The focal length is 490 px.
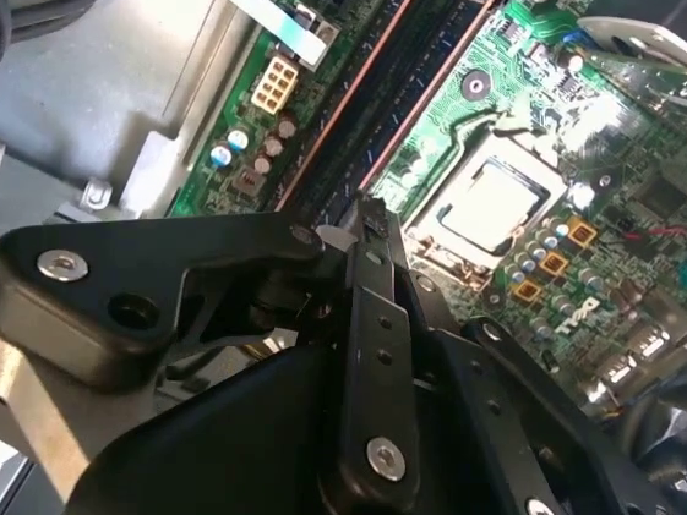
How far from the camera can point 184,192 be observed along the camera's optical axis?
0.210 metres

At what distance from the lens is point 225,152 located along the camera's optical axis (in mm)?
192

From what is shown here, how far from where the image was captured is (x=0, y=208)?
0.592 ft

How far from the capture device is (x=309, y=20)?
16.5cm

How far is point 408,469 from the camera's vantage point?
0.064 m

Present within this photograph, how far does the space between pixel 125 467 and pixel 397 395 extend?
0.039 metres

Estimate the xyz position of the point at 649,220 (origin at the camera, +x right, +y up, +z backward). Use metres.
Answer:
(0.144, 0.017, -0.223)

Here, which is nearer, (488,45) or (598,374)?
(488,45)

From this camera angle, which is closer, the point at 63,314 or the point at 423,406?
the point at 63,314

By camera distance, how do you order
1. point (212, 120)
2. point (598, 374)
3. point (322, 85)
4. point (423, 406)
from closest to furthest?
point (423, 406) → point (322, 85) → point (212, 120) → point (598, 374)

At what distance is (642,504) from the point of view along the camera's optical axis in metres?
0.079

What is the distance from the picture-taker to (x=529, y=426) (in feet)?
0.319

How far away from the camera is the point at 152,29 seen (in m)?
0.191

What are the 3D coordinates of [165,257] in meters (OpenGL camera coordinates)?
(-0.030, 0.000, -0.083)

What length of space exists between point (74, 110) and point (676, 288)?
29.4 centimetres

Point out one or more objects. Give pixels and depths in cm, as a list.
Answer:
- CPU socket (486, 207): 21.2 cm

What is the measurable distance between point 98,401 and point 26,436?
0.038 ft
